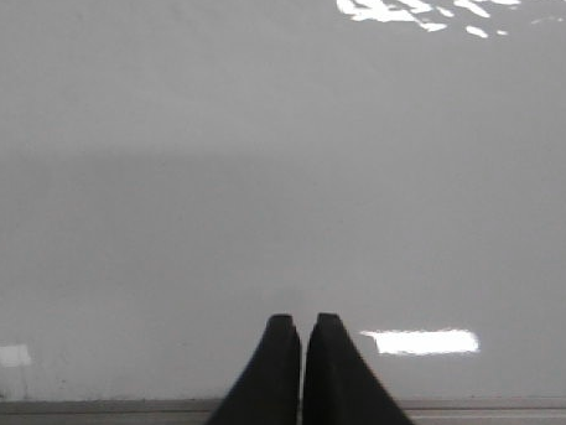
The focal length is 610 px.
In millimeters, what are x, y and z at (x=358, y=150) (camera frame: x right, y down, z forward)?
(20, -17, 162)

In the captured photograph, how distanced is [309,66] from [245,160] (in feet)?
0.10

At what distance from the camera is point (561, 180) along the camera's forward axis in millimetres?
156

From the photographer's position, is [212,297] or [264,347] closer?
[264,347]

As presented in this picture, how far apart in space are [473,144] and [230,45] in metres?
0.07

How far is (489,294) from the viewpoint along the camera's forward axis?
0.16 metres

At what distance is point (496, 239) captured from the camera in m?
0.16

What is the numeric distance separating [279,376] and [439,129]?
0.09m

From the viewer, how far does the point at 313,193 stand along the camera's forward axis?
0.533ft

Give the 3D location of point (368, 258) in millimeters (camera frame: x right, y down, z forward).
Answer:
(22, 12, 160)

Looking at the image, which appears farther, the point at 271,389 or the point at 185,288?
the point at 185,288

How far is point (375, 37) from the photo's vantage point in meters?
0.16

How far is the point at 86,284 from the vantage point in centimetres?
16.6

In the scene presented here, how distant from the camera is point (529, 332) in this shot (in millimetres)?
154

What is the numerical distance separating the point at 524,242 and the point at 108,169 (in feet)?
0.37

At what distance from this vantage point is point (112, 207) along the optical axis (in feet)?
0.55

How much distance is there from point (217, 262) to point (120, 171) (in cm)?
3.6

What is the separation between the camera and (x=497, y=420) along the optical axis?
153 millimetres

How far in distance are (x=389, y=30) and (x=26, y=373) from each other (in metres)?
0.13

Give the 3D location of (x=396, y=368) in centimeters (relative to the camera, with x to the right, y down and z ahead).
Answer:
(2.9, 4.0, 15.7)

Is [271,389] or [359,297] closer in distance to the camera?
[271,389]
